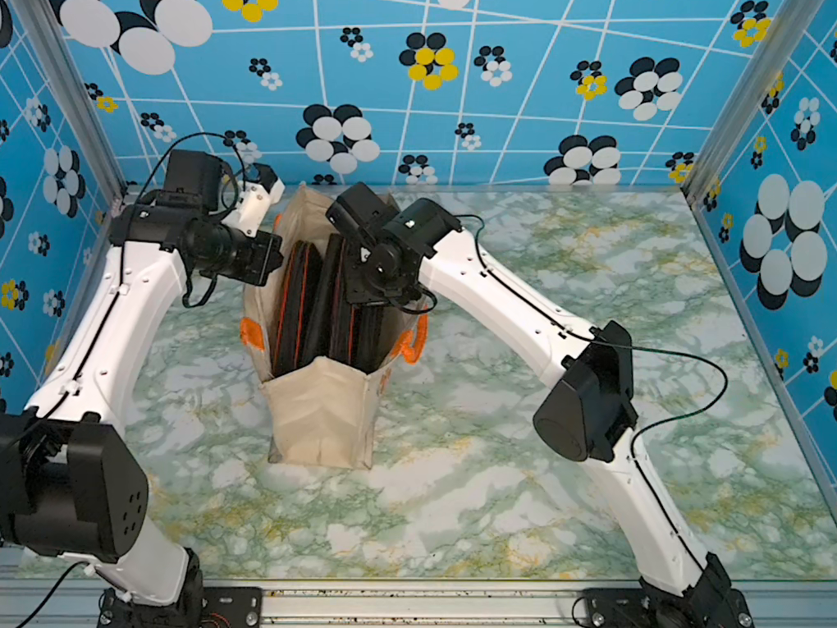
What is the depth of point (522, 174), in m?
1.239
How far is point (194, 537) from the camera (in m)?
0.817
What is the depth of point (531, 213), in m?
1.194
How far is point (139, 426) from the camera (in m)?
0.920
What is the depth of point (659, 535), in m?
0.624
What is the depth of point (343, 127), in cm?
116.4
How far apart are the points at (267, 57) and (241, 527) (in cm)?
74.7
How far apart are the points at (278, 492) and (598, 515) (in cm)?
44.7
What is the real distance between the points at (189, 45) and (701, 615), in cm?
105.7
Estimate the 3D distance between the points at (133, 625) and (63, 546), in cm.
31.5
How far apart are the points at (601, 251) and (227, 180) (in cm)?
74.9
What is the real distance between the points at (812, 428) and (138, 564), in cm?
98.1
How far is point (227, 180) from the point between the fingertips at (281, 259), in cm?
18.3
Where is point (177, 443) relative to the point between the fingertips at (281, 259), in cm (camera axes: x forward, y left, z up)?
6.5, 16.4, -27.6
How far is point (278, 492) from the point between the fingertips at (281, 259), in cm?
33.0
